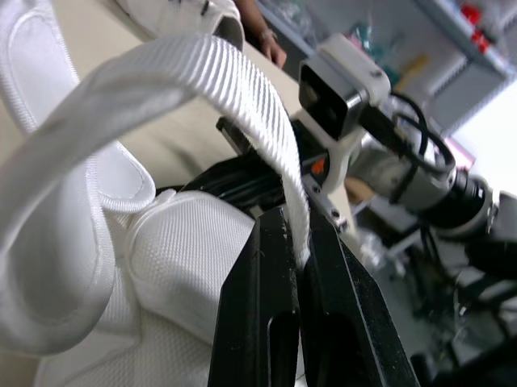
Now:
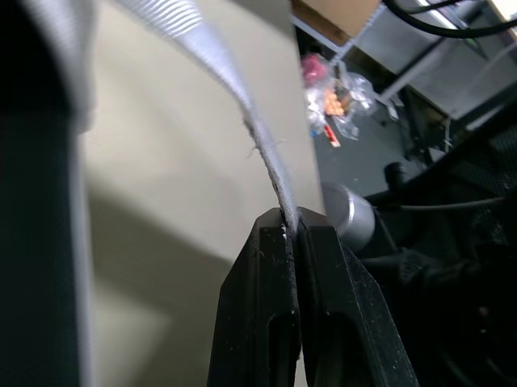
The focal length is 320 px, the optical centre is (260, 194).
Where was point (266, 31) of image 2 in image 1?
hidden
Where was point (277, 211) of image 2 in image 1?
on the gripper
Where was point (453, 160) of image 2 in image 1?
[482, 366]
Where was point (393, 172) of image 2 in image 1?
[420, 360]
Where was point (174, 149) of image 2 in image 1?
out of view
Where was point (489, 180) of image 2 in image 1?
out of view
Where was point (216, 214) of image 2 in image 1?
out of view
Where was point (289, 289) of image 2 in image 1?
on the gripper
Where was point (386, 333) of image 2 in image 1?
on the gripper
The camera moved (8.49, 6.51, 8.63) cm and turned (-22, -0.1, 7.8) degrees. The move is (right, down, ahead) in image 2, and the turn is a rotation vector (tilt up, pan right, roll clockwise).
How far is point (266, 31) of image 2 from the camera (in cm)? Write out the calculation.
Same point in image 1: hidden, so can't triangulate
Depth ≈ 22.6 cm
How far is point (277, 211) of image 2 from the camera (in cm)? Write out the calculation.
Same point in image 1: it moves with the camera, so can't triangulate
Depth ≈ 9.4 cm
